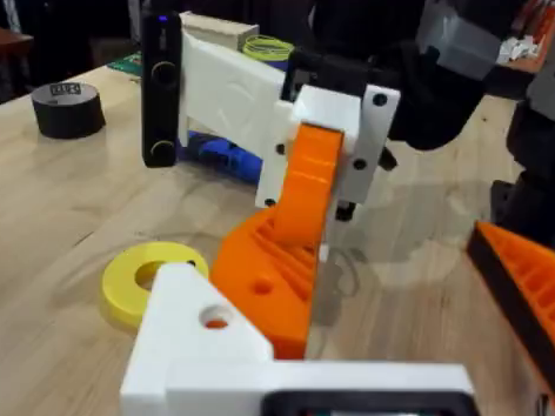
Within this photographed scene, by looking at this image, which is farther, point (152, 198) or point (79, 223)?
point (152, 198)

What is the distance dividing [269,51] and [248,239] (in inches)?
30.90

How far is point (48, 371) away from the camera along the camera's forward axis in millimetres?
299

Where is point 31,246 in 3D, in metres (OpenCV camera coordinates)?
(-0.232, 0.036, 0.399)

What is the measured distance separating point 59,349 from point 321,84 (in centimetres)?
26.5

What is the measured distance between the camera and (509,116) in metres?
0.79

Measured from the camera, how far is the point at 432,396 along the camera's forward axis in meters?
0.10

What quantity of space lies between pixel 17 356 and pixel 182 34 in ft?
0.86

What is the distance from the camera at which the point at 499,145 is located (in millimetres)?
685

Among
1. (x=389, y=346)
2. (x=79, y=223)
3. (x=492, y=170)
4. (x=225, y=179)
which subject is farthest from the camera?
(x=492, y=170)

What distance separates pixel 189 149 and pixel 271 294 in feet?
1.32

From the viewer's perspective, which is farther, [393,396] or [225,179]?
[225,179]

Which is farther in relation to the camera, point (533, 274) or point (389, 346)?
point (389, 346)

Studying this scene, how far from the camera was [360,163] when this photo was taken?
0.866 feet

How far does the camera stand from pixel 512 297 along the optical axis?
0.553ft

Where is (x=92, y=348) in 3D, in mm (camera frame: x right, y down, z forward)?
(-139, 105, 318)

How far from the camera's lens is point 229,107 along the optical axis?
0.967 ft

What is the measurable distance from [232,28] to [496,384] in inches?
32.49

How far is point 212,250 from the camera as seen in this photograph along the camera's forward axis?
16.48 inches

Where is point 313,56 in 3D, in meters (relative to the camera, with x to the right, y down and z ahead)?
(0.020, -0.086, 0.246)

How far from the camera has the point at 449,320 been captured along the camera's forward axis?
1.238ft

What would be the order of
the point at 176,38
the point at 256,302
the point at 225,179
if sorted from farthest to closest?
the point at 225,179
the point at 176,38
the point at 256,302

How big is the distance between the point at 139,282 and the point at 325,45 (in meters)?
0.25
